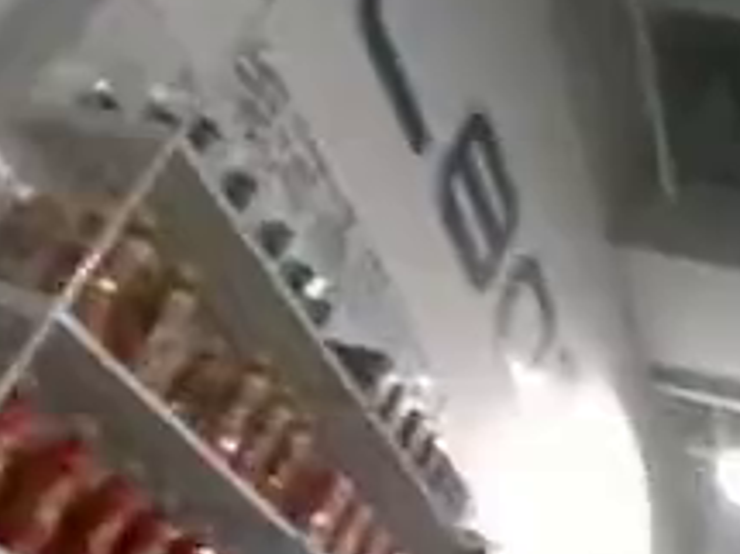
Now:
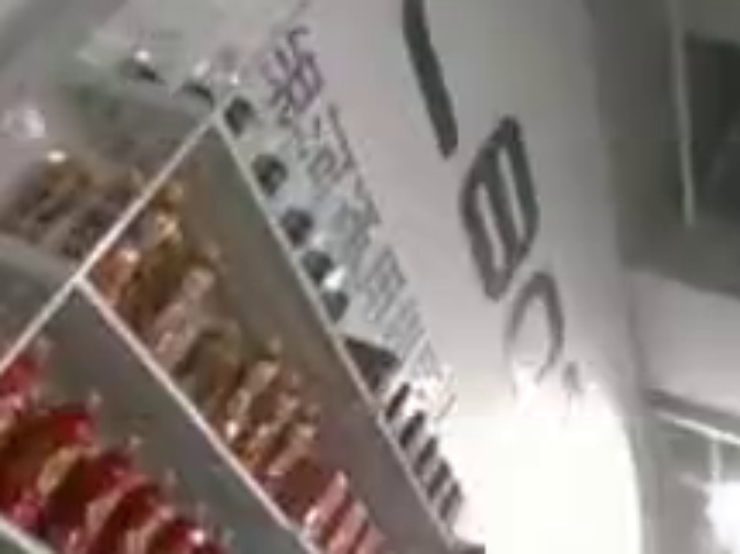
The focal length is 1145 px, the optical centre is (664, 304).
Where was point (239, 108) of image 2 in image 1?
[203, 128]
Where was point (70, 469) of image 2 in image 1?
[70, 500]
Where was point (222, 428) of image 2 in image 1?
[218, 445]
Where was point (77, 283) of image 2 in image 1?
[57, 318]
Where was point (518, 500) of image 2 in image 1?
[522, 488]
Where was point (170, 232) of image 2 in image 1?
[145, 257]
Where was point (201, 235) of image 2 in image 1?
[176, 258]
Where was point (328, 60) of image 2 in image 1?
[289, 71]
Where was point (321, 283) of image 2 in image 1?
[303, 293]
